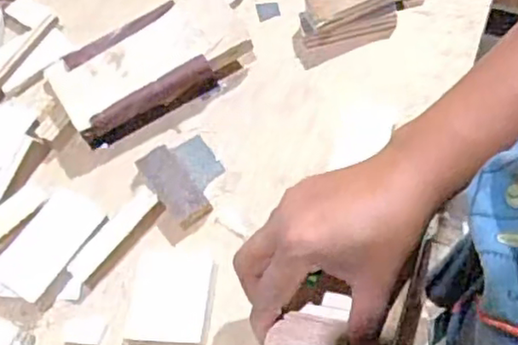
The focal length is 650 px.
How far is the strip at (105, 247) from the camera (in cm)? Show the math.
Endpoints: (155, 195), (57, 300)
True size ≈ 10.3 cm
Size in the image = √((155 − 57)² + (300 − 195)²) = 144 px
Distance from the camera = focal length × true size ÷ size in the image = 650 × 10.3 ÷ 144 = 46.5 cm
